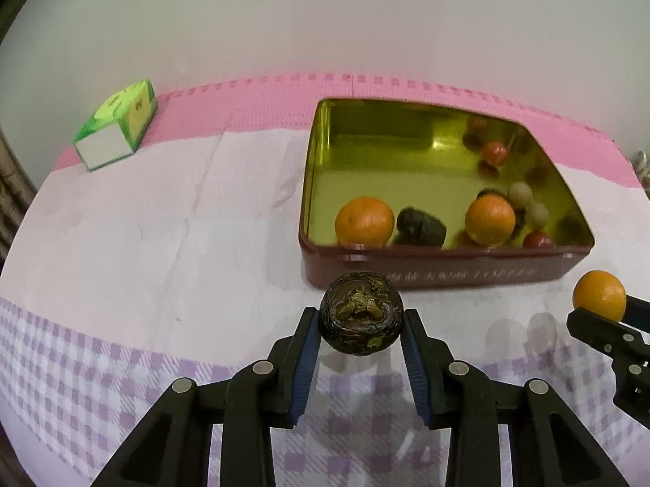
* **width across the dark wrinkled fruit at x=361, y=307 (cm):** 3.5
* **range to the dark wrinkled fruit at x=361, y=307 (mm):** 108
